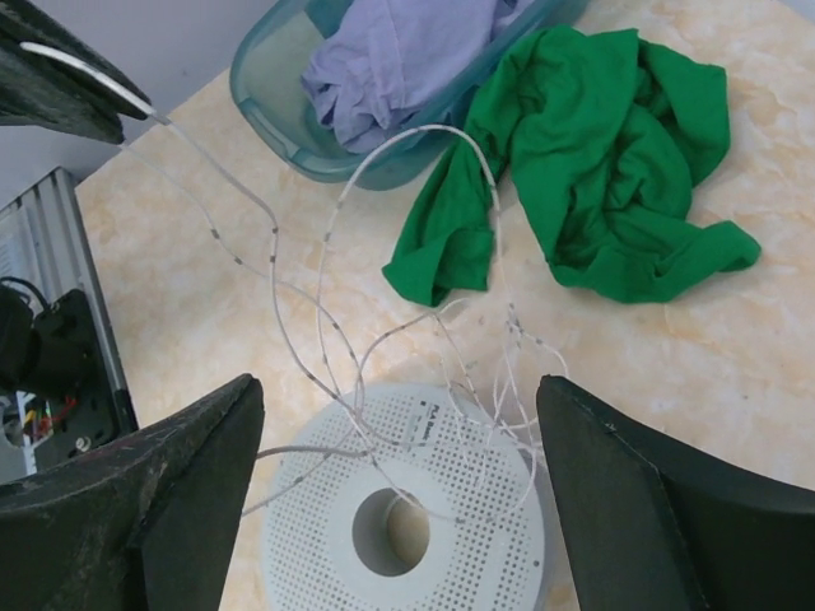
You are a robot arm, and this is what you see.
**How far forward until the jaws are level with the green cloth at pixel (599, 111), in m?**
The along-axis distance from the fingertips to the green cloth at pixel (599, 111) works out to 0.306 m.

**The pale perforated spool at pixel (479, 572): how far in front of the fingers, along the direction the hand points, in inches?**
Along the gripper's pointing direction, the pale perforated spool at pixel (479, 572) lies ahead of the fingertips by 0.5 in.

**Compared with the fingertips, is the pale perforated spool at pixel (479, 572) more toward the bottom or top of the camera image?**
The pale perforated spool at pixel (479, 572) is nearer the bottom of the camera image than the fingertips.

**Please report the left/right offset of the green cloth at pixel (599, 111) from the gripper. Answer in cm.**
The horizontal offset in the image from the tool tip to the green cloth at pixel (599, 111) is 14.3 cm to the right.

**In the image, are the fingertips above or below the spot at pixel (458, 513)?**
The fingertips appear above the spot at pixel (458, 513) in the image.

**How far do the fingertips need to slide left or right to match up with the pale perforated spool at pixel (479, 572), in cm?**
The lateral shift required before the jaws line up with the pale perforated spool at pixel (479, 572) is 4.1 cm to the right.

